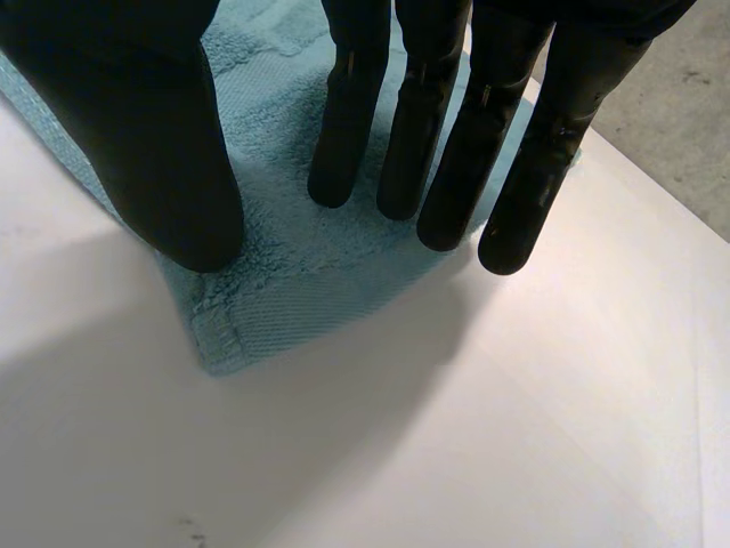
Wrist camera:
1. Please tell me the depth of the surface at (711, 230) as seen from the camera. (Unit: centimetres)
54.2
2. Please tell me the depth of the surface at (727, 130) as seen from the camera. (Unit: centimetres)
51.5
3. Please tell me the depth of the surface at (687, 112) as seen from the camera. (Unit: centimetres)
53.0
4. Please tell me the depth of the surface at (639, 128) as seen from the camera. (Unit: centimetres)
56.0
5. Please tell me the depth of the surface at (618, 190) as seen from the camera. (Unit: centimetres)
49.1
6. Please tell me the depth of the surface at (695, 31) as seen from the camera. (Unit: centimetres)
50.1
